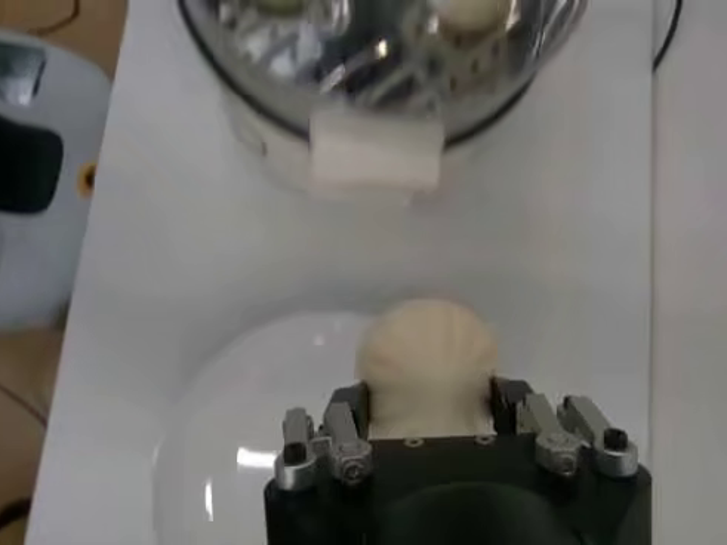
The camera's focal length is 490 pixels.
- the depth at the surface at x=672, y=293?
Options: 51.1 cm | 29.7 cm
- 51.1 cm
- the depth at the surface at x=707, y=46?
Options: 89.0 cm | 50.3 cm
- 50.3 cm
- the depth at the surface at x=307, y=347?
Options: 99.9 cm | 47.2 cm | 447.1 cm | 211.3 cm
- 47.2 cm
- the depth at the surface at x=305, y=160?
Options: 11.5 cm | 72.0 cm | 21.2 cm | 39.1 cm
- 39.1 cm
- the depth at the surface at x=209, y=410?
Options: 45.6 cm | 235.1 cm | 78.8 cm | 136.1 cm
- 45.6 cm
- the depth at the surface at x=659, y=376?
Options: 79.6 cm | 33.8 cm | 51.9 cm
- 51.9 cm
